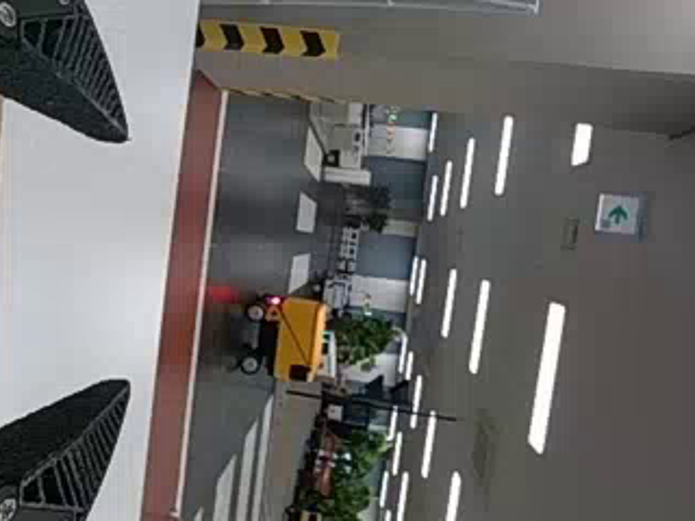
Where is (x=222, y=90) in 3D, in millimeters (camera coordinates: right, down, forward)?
(-835, -1136, 3080)

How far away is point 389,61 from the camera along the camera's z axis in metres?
2.19

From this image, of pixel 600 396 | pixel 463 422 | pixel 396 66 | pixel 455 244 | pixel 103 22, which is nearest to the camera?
pixel 103 22

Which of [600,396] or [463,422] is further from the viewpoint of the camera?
[463,422]

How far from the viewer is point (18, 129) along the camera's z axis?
31.1 cm

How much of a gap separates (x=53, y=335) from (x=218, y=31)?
6.928 ft

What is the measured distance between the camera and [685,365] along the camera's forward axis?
246.9 centimetres

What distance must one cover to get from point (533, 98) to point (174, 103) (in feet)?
7.75

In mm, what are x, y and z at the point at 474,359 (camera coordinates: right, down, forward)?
(1717, 1350, 6562)

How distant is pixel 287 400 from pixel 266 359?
129.31 inches

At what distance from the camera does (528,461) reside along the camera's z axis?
4.27 metres

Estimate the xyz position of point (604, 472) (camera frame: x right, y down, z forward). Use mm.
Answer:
(1602, 1326, 3046)

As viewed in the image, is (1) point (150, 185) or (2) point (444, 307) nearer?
(1) point (150, 185)

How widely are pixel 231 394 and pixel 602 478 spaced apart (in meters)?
2.99

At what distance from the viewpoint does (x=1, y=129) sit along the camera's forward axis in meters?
0.29

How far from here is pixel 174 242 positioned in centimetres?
269.0

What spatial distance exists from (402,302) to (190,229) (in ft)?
35.97

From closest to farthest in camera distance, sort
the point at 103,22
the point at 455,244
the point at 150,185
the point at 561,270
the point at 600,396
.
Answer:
1. the point at 103,22
2. the point at 150,185
3. the point at 600,396
4. the point at 561,270
5. the point at 455,244

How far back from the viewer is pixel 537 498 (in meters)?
3.99

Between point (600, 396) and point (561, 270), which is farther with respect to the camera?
point (561, 270)

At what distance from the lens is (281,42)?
213.2cm

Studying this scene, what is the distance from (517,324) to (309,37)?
12.964 feet

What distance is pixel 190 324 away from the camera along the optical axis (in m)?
3.11
